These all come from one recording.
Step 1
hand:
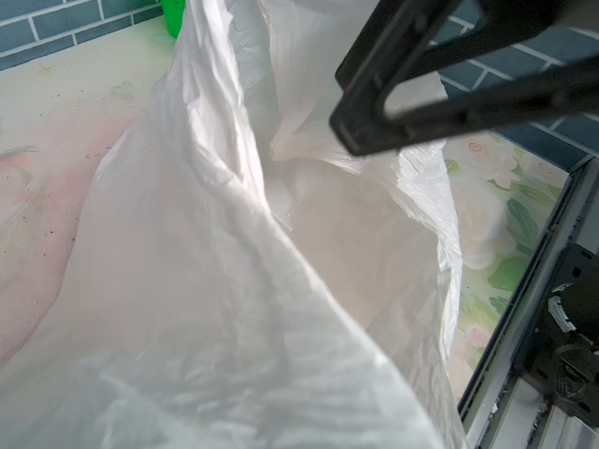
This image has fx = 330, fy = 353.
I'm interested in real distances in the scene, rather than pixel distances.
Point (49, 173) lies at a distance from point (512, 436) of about 21.4 inches.
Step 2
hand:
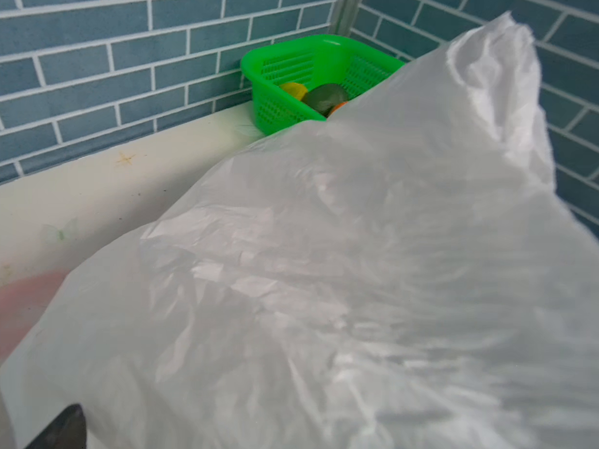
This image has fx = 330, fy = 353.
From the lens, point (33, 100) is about 13.6 inches away.
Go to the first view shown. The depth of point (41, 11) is 17.7 inches.
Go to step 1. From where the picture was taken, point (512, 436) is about 13.4 inches away.
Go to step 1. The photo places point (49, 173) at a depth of 13.6 inches.
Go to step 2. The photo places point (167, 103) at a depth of 20.2 inches.
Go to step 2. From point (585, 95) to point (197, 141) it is 21.6 inches.
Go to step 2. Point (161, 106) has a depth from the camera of 20.0 inches.
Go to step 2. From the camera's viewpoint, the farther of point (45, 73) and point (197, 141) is point (197, 141).
